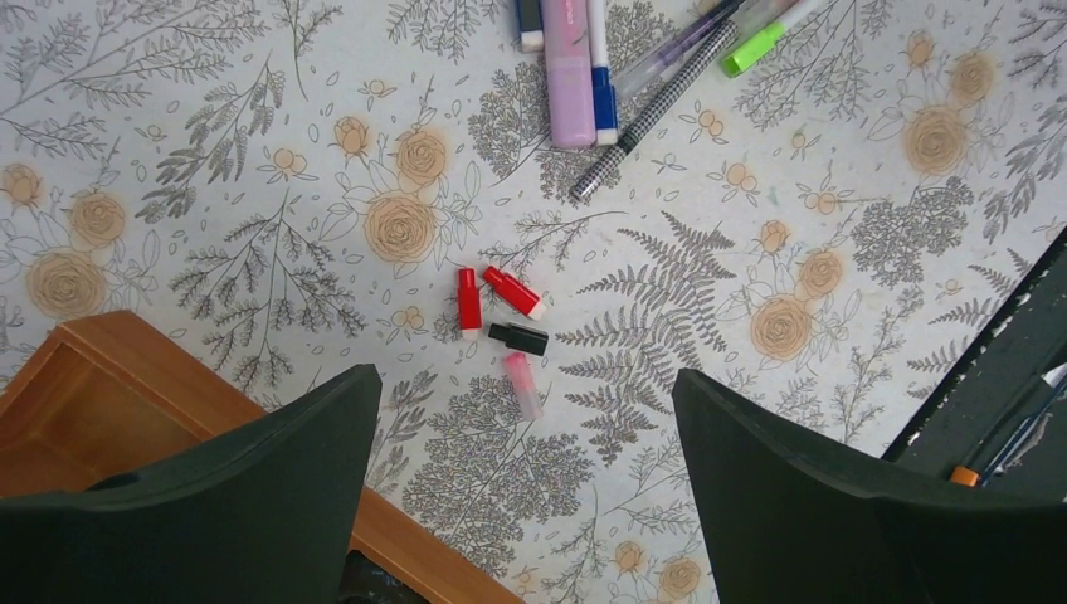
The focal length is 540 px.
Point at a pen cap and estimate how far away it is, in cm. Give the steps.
Position in the image: (517, 337)
Edges: (489, 330), (546, 345)
Size in pixels = sqrt((546 - 489)^2 + (345 - 330)^2) = 59 px
Real size: about 3.4 cm
Depth = focal length * real size / size in pixels = 540 * 3.4 / 59 = 31.1 cm
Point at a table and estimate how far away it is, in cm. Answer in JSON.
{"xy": [189, 151], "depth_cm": 28.8}
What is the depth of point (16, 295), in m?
0.29
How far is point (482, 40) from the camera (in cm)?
29.5
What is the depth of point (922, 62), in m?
0.32
